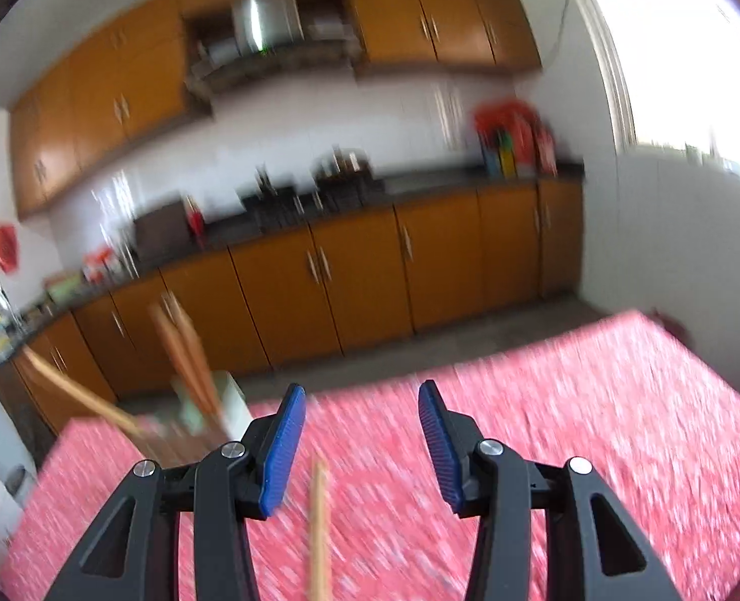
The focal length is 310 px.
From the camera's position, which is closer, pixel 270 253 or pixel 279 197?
pixel 270 253

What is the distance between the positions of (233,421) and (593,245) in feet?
6.228

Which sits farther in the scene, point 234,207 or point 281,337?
point 234,207

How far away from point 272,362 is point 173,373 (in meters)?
0.581

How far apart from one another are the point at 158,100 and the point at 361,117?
1.139 m

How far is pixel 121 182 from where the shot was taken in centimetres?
143.3

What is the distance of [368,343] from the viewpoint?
1.523 metres

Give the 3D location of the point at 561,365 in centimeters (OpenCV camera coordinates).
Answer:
(28.6, 9.5, 39.3)

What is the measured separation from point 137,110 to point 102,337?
1240mm

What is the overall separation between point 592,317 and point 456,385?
1566mm

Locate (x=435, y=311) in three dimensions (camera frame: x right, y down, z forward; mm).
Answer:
(324, 53, 1516)

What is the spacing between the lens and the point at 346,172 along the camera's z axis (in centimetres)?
135.3

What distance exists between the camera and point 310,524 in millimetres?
246

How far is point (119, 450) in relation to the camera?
0.343m

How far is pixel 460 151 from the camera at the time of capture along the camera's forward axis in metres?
1.754

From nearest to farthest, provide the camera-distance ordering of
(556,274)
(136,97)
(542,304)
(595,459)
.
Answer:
1. (595,459)
2. (136,97)
3. (556,274)
4. (542,304)

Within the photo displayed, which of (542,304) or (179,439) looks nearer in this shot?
(179,439)

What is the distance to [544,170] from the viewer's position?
1424 mm

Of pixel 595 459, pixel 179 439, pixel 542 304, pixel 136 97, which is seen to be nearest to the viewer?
pixel 179 439

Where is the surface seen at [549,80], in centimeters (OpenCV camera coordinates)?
(108.0, -132.6, 127.3)

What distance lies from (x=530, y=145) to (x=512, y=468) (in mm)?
1850

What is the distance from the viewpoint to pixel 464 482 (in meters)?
0.066

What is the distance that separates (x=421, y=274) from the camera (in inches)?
56.02
